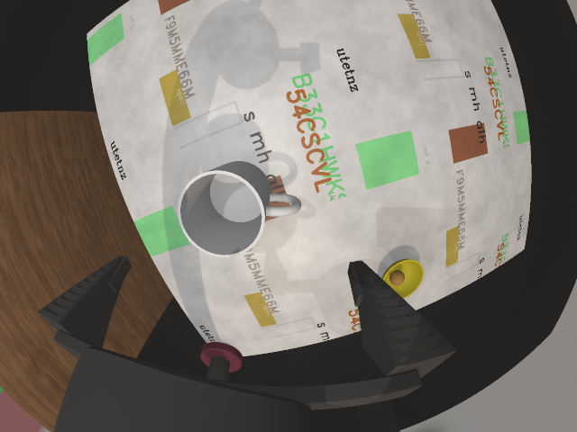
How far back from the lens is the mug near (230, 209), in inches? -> 12.1in
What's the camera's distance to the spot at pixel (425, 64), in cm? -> 24.3cm
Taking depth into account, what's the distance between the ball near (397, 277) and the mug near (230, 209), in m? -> 0.272m
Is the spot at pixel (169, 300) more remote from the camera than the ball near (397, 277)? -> Yes
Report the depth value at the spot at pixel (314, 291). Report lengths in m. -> 0.356m
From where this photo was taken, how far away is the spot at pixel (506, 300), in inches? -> 53.2in
